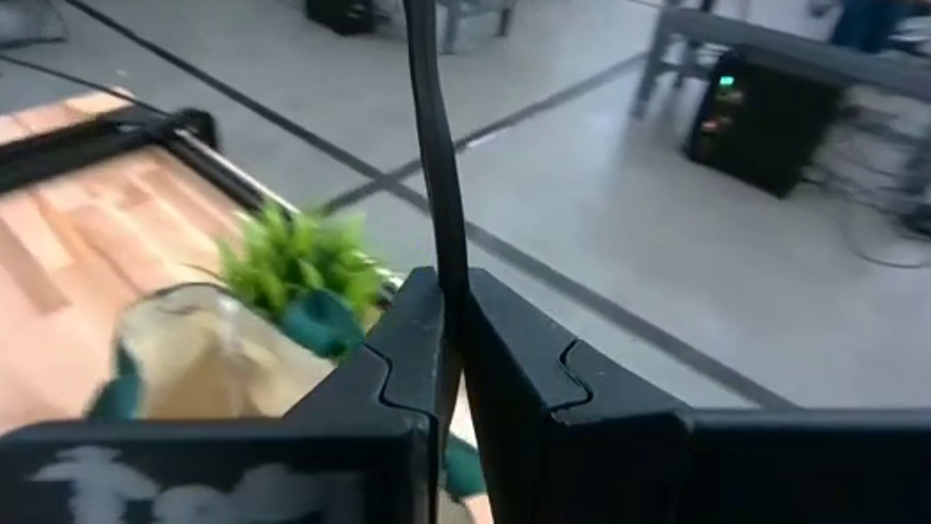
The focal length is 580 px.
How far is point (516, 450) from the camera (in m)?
0.075
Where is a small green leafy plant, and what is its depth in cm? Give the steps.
Pixel: (299, 256)
Endpoints: (220, 260), (374, 266)
Size in pixels = sqrt((374 - 220)^2 + (266 - 260)^2) = 154 px
Physical size: about 9.4 cm
Depth = focal length * physical size / size in pixels = 580 * 9.4 / 154 = 35.4 cm
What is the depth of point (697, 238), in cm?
206.1
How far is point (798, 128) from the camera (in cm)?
218.9
